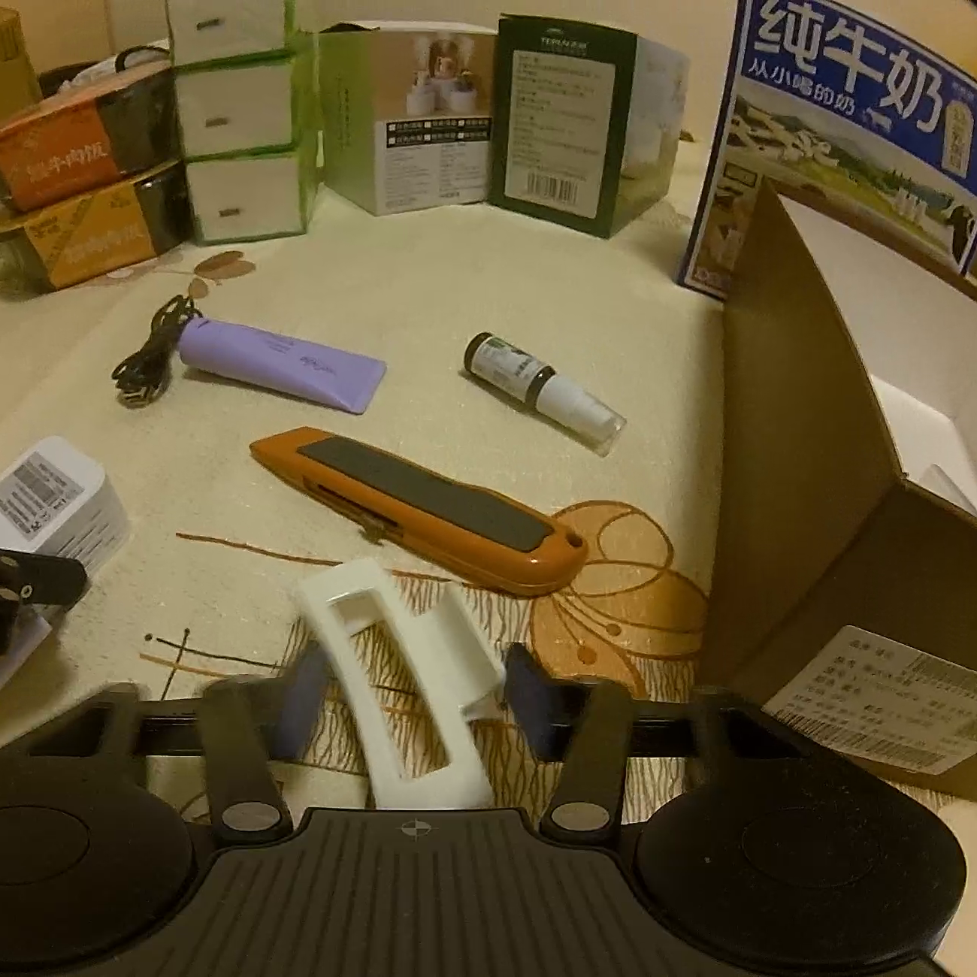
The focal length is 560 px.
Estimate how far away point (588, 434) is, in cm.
25.4
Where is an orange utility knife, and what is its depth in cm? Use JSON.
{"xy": [481, 533], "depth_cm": 20.0}
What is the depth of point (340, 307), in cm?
34.2
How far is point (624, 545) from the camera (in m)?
0.220
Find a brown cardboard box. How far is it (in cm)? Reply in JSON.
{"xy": [865, 605], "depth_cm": 10.2}
